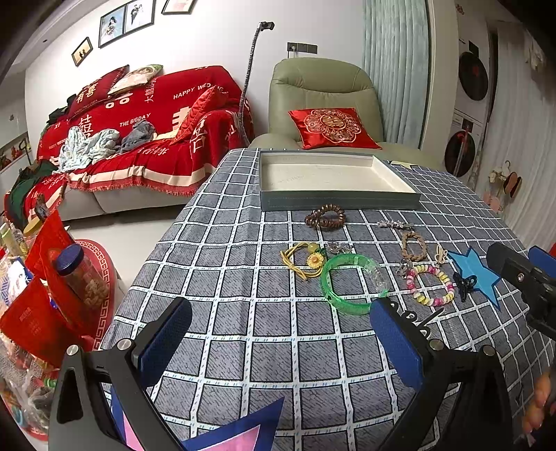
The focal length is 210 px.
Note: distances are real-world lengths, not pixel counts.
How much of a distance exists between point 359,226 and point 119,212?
171.0 centimetres

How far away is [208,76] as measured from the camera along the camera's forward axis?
119.1cm

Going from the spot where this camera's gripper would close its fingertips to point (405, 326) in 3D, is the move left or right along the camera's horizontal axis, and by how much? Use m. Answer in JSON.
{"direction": "right", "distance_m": 0.055}

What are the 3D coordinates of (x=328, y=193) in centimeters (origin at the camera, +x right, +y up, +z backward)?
(7.3, 6.6, -31.2)

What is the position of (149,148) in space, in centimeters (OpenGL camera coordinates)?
(-75.3, 51.0, -98.7)

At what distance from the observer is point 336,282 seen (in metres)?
0.222

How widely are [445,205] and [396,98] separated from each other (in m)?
1.177

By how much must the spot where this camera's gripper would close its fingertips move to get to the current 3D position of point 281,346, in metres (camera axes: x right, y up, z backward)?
(0.002, -0.058, -0.036)

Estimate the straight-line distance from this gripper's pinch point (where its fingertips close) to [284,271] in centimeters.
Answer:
10.3

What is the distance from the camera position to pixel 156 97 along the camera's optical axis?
1.175 meters

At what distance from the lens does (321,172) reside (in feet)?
1.465

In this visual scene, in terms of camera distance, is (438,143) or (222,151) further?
(438,143)

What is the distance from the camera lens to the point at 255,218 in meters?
0.311

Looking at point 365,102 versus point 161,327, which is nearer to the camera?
point 161,327

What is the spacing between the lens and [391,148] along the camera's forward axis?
97.7 cm

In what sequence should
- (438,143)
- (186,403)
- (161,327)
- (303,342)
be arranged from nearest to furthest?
(161,327)
(186,403)
(303,342)
(438,143)

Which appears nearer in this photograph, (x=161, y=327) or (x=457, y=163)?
(x=161, y=327)

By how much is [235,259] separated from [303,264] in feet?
0.262

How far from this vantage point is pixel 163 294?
202 mm

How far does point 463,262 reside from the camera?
23.8 centimetres

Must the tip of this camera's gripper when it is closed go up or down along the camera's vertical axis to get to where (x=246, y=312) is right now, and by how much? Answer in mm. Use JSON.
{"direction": "down", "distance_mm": 36}

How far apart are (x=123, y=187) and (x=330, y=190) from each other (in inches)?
46.61

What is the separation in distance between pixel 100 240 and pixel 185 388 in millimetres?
1489

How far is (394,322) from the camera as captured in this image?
0.264ft

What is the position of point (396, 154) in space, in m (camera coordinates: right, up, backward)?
(0.580, 0.414, -0.901)

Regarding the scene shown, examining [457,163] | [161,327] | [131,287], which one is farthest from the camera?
[457,163]

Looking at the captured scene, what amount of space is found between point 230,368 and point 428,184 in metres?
0.586
